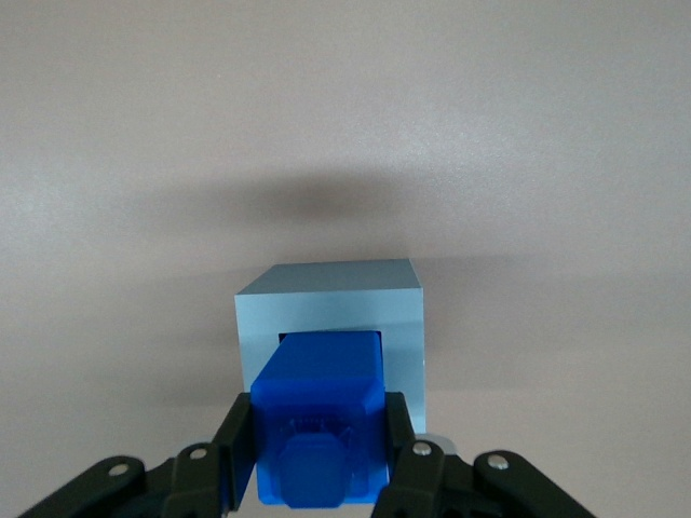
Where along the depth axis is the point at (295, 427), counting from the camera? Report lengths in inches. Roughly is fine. 5 inches
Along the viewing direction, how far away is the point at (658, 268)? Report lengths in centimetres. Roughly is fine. 26 centimetres
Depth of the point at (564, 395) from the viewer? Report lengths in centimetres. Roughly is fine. 28 centimetres
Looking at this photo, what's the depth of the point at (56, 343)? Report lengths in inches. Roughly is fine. 12 inches
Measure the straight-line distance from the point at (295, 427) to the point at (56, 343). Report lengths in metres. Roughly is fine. 0.25 metres
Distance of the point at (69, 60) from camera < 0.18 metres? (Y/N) N
